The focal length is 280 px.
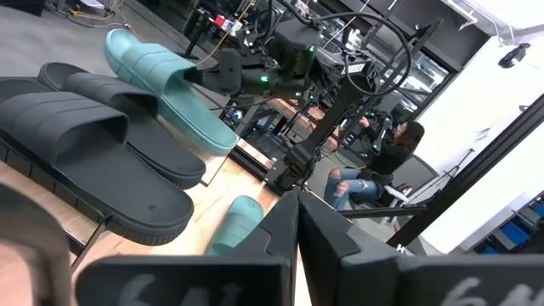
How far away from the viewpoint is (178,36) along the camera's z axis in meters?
5.106

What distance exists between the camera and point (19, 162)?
0.800 feet

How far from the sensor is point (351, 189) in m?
2.427

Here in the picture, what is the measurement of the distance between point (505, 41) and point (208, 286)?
5.019 meters

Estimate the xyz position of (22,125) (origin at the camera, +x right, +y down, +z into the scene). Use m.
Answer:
(-0.215, -0.026, 0.234)

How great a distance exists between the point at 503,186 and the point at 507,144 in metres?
4.044

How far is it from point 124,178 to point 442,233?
4914 mm

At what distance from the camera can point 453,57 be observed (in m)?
4.234

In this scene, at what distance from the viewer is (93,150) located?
0.932ft

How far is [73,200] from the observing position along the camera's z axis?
24.6 centimetres

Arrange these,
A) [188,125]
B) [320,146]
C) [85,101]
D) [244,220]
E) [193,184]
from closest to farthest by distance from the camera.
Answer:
[85,101]
[193,184]
[188,125]
[244,220]
[320,146]

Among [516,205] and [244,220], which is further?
[516,205]

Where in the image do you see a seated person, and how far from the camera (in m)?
[387,161], 2.402 m

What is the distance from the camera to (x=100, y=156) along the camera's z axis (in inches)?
11.19

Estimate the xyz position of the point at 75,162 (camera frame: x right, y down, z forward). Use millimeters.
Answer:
(-190, 7, 260)

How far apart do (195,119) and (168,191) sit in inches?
7.68

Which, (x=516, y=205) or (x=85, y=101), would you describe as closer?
(x=85, y=101)

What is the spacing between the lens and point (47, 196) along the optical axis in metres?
0.257
